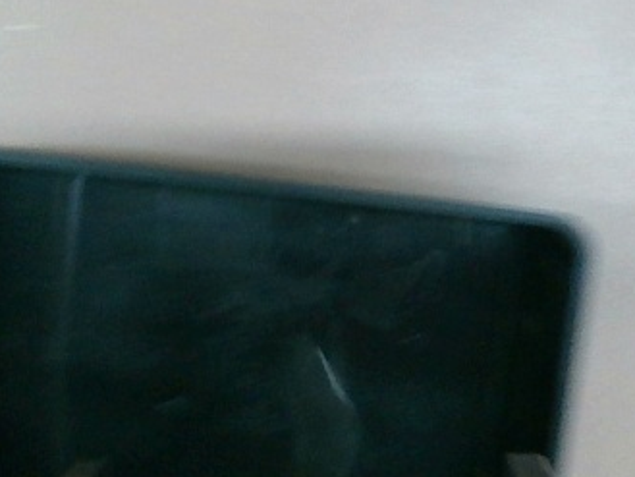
Could you estimate how far the spot at pixel (x=290, y=149) is from the camera in centimeters? Roughly is fine.
=> 35 cm.
The spot at pixel (x=379, y=360) and the spot at pixel (x=290, y=149): distance in centimeters? Roughly is fine.
=> 10 cm.
The spot at pixel (x=379, y=360) — depth in centimeters? Roughly is fine.
=> 32 cm.
Estimate how far from the lens the spot at pixel (x=271, y=167) is. (Unit: centimeters) Roughly is fine.
=> 35 cm.
Say the depth of the spot at pixel (x=290, y=367). (Unit: centimeters) Roughly is fine.
=> 33 cm.
